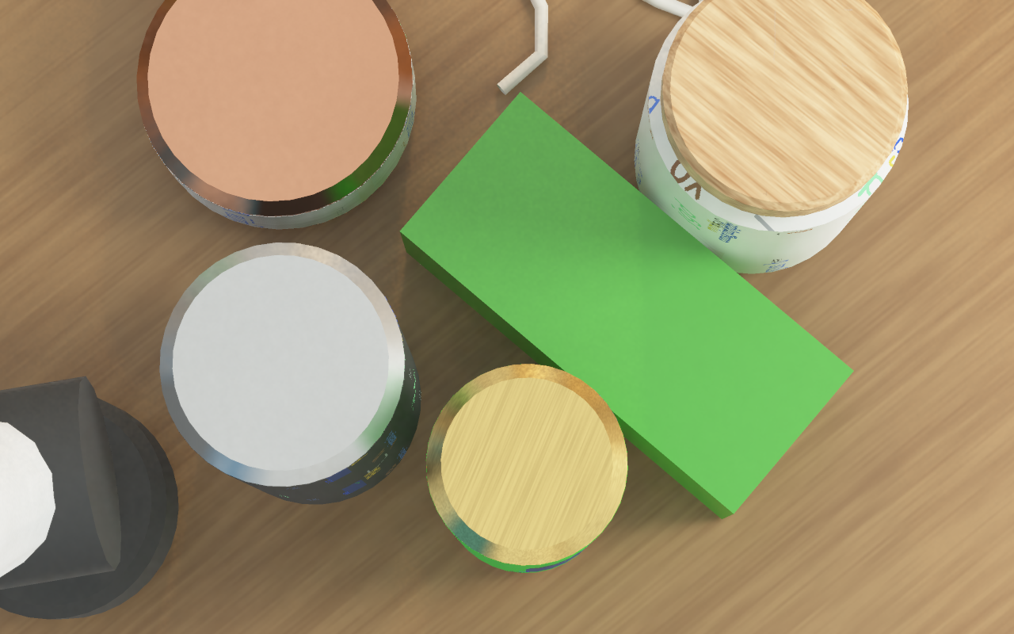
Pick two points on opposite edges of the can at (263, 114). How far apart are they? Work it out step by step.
Real size ≈ 8.3 cm
Edges: (141, 114), (413, 114)
Size in pixels = 413 − 141 = 272 px
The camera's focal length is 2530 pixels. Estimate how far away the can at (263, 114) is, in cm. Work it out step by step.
Distance = focal length × real size / size in pixels = 2530 × 8.3 / 272 = 77.2 cm
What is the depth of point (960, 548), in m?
0.792
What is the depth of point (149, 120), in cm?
77.5
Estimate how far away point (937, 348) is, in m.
0.799
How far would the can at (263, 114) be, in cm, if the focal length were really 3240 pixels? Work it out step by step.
Distance = focal length × real size / size in pixels = 3240 × 8.3 / 272 = 98.9 cm
